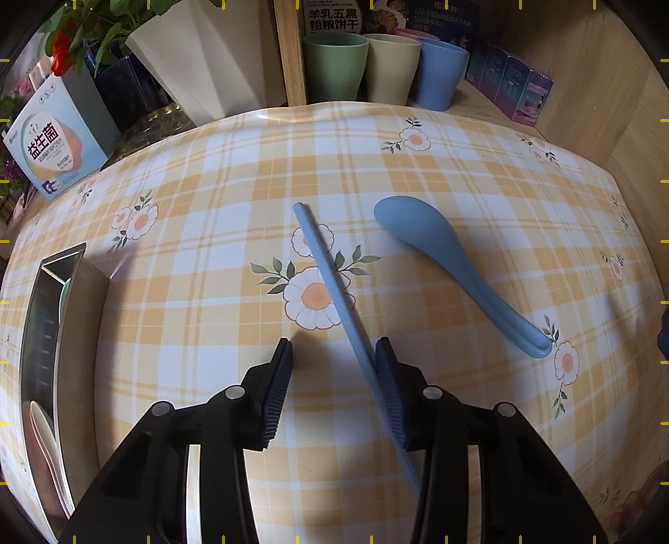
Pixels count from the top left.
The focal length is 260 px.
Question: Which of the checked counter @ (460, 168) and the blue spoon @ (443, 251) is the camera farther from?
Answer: the checked counter

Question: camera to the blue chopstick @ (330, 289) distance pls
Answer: 14.4cm

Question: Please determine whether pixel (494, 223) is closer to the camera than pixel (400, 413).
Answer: no

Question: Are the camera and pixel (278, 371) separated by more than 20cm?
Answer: no

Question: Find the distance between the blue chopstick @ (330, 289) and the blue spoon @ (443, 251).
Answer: 6.9cm

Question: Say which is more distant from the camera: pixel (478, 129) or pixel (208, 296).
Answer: pixel (478, 129)

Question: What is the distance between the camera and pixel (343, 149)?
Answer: 20.0cm

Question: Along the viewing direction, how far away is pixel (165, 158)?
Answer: 21.3cm

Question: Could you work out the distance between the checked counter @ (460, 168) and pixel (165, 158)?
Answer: 29.8cm

